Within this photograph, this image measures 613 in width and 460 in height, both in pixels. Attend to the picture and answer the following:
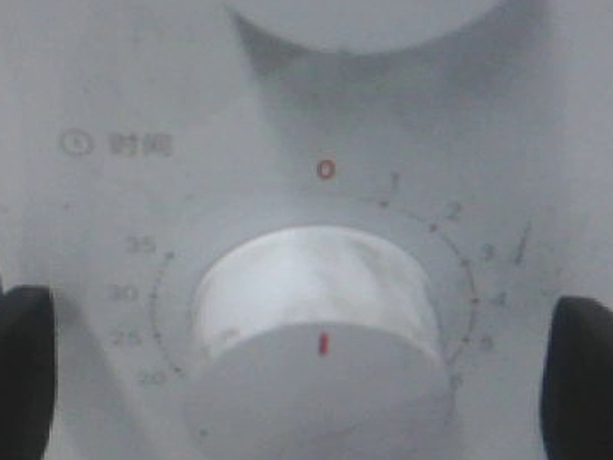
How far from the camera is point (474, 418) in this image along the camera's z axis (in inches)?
5.81

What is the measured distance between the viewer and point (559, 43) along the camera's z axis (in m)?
0.102

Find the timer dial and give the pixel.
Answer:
(309,341)

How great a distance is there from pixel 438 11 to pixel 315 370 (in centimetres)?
5.2

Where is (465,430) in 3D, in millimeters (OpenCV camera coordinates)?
(27, 33, 149)

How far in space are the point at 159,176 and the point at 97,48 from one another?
0.020 meters

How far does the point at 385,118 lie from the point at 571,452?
0.050 meters

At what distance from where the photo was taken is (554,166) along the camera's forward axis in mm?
114

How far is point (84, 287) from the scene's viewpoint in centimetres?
12.5

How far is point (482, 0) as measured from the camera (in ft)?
0.263

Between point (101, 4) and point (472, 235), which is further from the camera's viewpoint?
point (472, 235)

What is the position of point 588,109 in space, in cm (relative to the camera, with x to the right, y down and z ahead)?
(3.6, -1.5, 10.8)

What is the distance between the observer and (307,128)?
0.355 ft

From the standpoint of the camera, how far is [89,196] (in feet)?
0.377

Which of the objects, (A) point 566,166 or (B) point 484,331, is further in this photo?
(B) point 484,331

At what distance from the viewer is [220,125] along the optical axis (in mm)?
108
